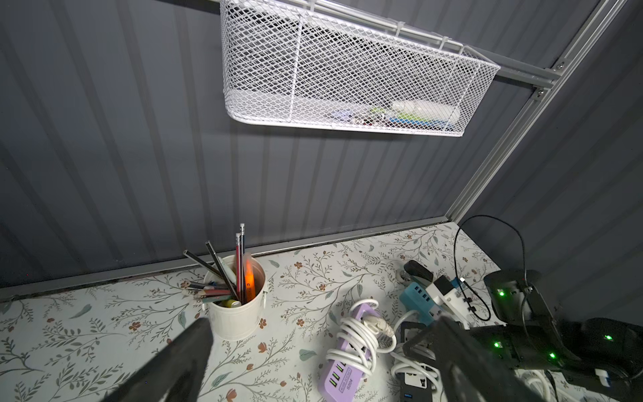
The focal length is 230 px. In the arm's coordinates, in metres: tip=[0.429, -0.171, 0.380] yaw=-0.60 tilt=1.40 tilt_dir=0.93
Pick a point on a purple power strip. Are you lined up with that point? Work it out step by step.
Purple power strip: at (338, 386)
Spot straight below the gripper: below the image
Error right in the image: about 0.086 m
Error up in the image: about 0.069 m
Image right, in the arm's axes = (cos(yaw), sin(yaw)) = (cos(-0.60), sin(-0.60)) = (0.825, -0.565)
Image up, in the arm's axes = (-sin(yaw), cos(yaw)) = (0.565, 0.825)
Move = error right * image right + error up * image up = 0.086 * (0.825, -0.565) + 0.069 * (0.565, 0.825) = (0.110, 0.008) m
Goal = tip + move = (0.429, -0.171) + (0.110, 0.008) = (0.539, -0.163) m
Distance to move = sqrt(0.110^2 + 0.008^2) = 0.110 m
Lined up (within 0.02 m)? 0.110 >= 0.02, so no
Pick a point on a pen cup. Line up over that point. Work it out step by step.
Pen cup: at (235, 321)
Spot straight below the gripper: below the image
Error right in the image: about -0.083 m
Error up in the image: about 0.132 m
Image right, in the arm's axes = (cos(yaw), sin(yaw)) = (cos(-0.60), sin(-0.60)) = (0.825, -0.565)
Image up, in the arm's axes = (-sin(yaw), cos(yaw)) = (0.565, 0.825)
Move = error right * image right + error up * image up = -0.083 * (0.825, -0.565) + 0.132 * (0.565, 0.825) = (0.006, 0.156) m
Goal = tip + move = (0.429, -0.171) + (0.006, 0.156) = (0.435, -0.015) m
Distance to move = sqrt(0.006^2 + 0.156^2) = 0.156 m
Lined up before the move (within 0.02 m)? 0.156 >= 0.02, so no
